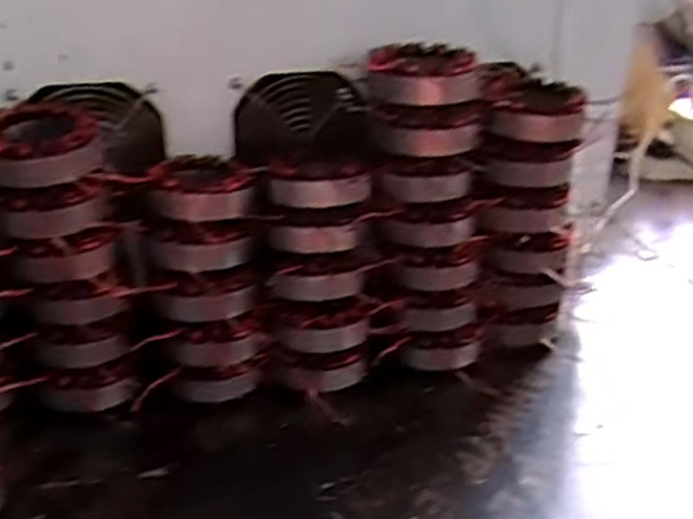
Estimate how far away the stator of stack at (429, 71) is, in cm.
66.3
